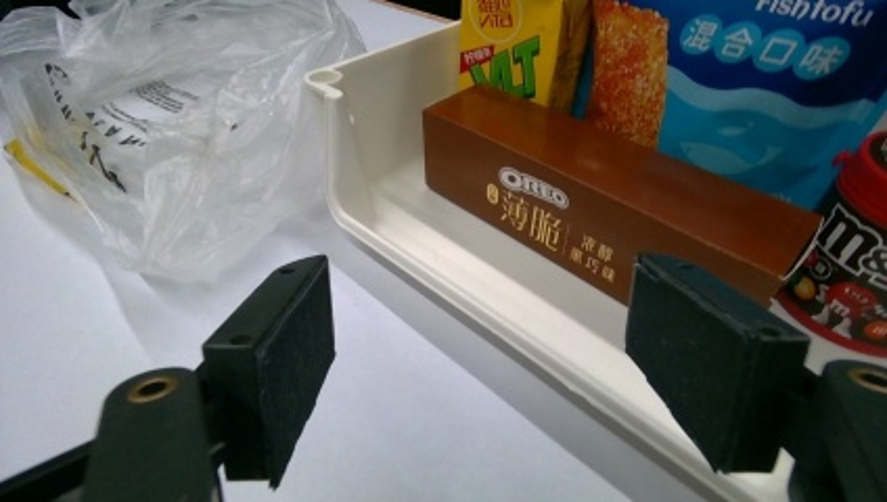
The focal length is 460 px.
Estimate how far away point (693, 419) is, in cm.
7.9
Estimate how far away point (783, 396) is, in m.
0.067
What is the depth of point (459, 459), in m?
0.169
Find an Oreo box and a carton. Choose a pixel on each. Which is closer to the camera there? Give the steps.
Oreo box: pixel (597, 210), depth ≈ 20.5 cm
Carton: pixel (517, 40), depth ≈ 25.2 cm
Comparison: 20.5 < 25.2
Answer: Oreo box
